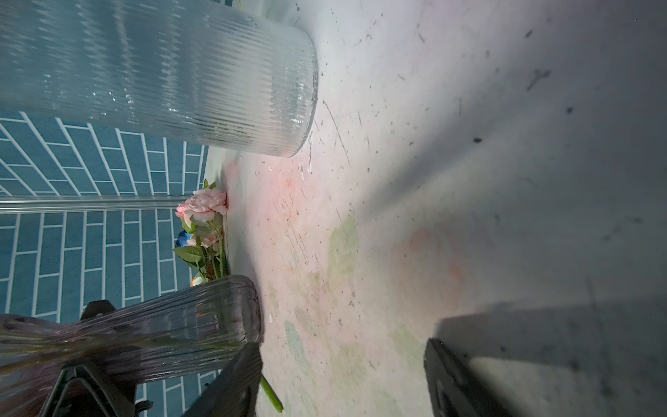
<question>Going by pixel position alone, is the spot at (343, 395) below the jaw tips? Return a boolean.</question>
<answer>True.</answer>
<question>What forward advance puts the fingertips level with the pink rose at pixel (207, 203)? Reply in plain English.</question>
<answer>Still 314 millimetres.</answer>
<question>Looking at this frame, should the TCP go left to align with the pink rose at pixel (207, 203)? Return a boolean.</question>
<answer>true</answer>
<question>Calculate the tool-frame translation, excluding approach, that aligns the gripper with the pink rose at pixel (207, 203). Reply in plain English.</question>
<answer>It's 230 millimetres to the left and 80 millimetres down in the gripper's frame.</answer>
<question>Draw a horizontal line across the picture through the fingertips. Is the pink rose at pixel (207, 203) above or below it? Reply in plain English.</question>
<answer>The pink rose at pixel (207, 203) appears above the fingertips in the picture.</answer>
